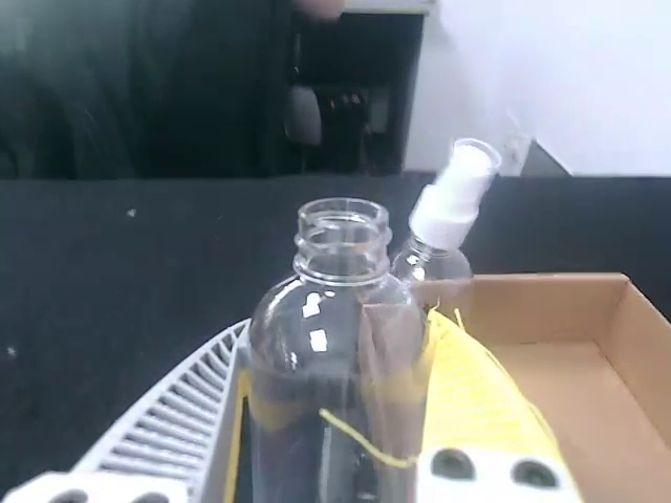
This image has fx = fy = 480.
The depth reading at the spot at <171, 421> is 8.8 cm.
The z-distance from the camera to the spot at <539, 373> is 28.5 cm.
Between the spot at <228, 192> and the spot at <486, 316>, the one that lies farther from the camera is the spot at <228, 192>.
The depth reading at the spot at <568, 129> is 122.4 cm.
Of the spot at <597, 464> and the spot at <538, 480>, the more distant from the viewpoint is the spot at <597, 464>.
